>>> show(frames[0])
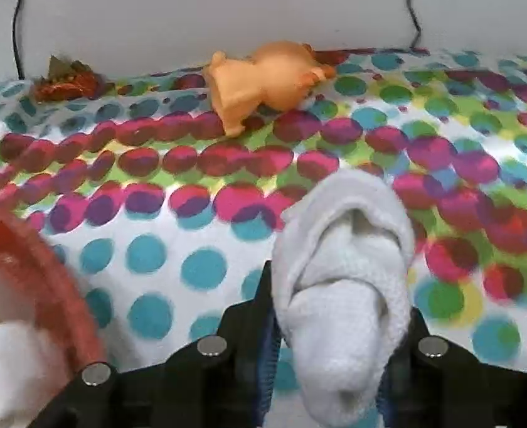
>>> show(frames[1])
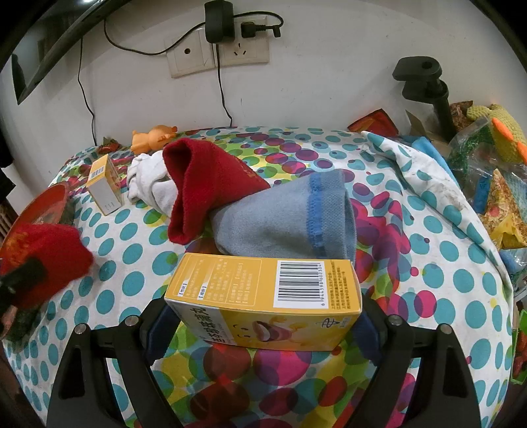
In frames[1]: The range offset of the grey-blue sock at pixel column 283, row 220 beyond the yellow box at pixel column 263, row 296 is 26 mm.
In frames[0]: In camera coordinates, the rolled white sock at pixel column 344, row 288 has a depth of 85 mm.
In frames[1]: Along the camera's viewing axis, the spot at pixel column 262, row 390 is 80 mm out.
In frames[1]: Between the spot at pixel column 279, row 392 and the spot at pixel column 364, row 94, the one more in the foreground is the spot at pixel column 279, row 392.
